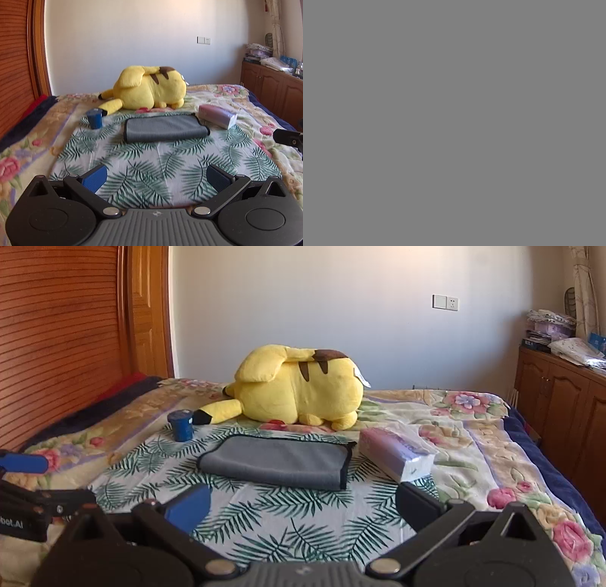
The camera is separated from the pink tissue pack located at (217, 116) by 59.1 cm.
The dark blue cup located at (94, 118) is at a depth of 57.1 cm.
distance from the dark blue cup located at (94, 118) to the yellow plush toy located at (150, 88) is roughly 34.3 cm
